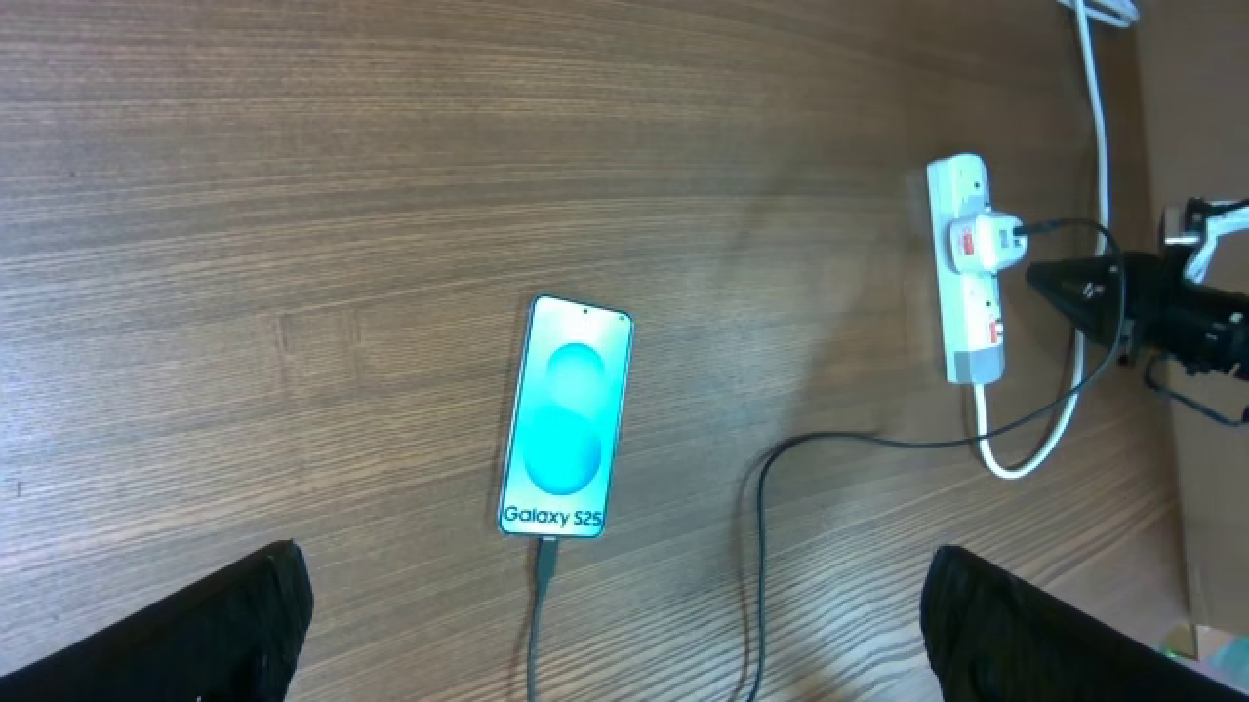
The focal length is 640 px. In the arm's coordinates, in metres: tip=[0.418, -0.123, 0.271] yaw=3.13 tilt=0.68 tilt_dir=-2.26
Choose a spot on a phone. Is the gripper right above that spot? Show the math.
Phone: pixel (578, 338)
Going straight down, the gripper lands at: (387, 437)
Gap right in the picture ≈ 0.109 m
Gap up in the picture ≈ 0.059 m
Picture right, in the arm's axes = (cos(yaw), sin(yaw)) = (cos(3.13), sin(3.13)) = (-1.000, 0.012)
Picture up, in the arm's axes = (-sin(yaw), cos(yaw)) = (-0.012, -1.000)
Move = gap right × picture right + gap up × picture up = 0.109 × (-1.000, 0.012) + 0.059 × (-0.012, -1.000) = (-0.110, -0.058) m
Goal = tip + move = (0.418, -0.123) + (-0.110, -0.058) = (0.308, -0.181) m
Distance to move = √((-0.110)² + (-0.058)²) = 0.124 m
Lined up (within 0.02 m)? 0.124 ≥ 0.02, so no
